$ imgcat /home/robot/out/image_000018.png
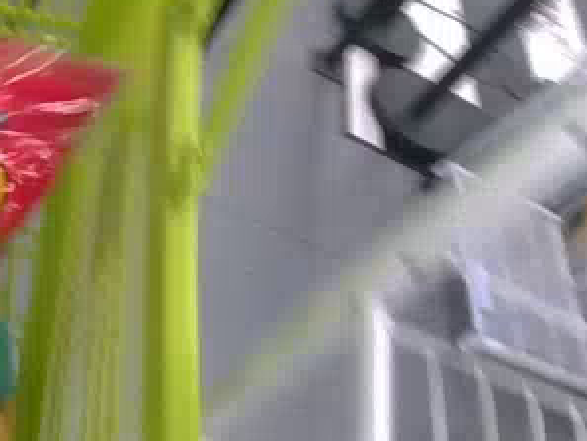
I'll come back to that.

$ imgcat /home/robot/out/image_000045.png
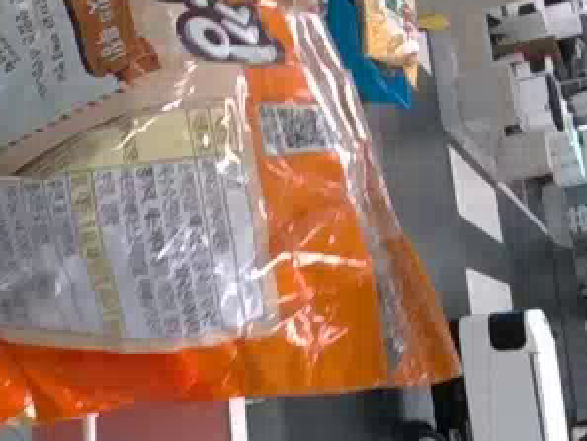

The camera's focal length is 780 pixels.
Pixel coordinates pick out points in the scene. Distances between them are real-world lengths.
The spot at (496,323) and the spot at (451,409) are 47 cm apart.
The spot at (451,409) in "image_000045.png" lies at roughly 376 cm from the camera.
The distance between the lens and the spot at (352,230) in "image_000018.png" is 183 cm.
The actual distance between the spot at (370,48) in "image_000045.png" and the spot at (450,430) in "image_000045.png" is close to 287 cm.
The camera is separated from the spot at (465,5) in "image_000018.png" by 280 cm.
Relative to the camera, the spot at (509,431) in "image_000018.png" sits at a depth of 171 cm.
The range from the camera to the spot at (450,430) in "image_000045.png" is 376 cm.
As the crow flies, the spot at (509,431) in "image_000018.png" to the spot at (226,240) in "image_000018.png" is 74 cm.
